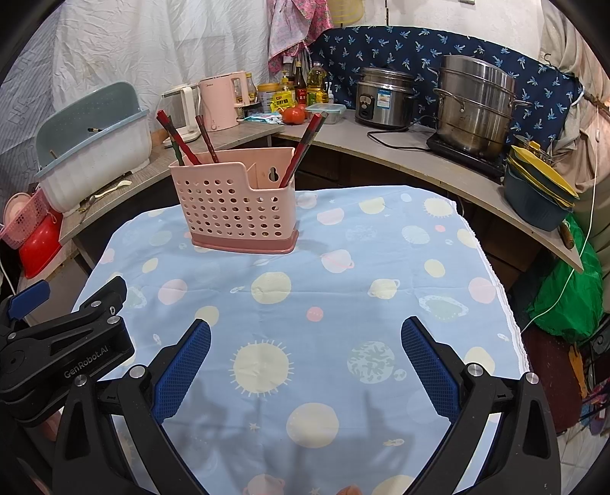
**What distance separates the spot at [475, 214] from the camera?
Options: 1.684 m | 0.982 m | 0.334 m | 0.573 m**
0.573 m

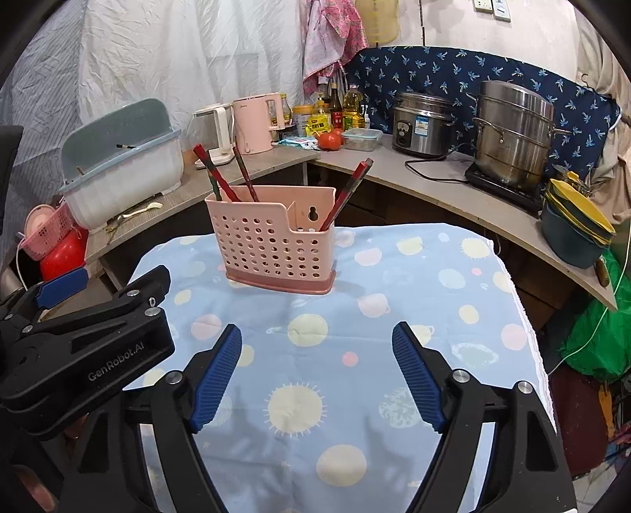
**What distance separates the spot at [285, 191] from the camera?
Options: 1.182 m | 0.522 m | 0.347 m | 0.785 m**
0.347 m

